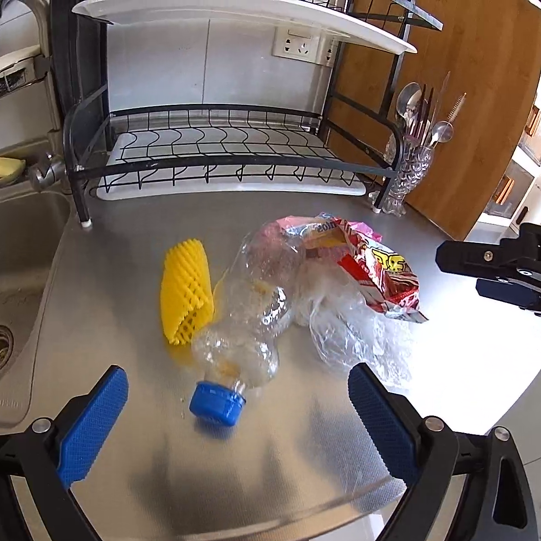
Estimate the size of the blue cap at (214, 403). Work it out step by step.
Actual size: about 2.9 cm
Edges: (192, 395), (241, 413)
Size in pixels = sqrt((241 - 192)^2 + (413 - 395)^2) = 52 px
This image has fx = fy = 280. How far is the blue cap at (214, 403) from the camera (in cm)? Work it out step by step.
Depth = focal length * actual size / size in pixels = 280 * 2.9 / 52 = 15.6 cm
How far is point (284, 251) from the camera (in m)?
0.229
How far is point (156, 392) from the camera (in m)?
0.181
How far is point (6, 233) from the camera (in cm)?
39.0
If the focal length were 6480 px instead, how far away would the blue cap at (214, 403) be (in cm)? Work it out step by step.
Depth = focal length * actual size / size in pixels = 6480 * 2.9 / 52 = 361.4 cm
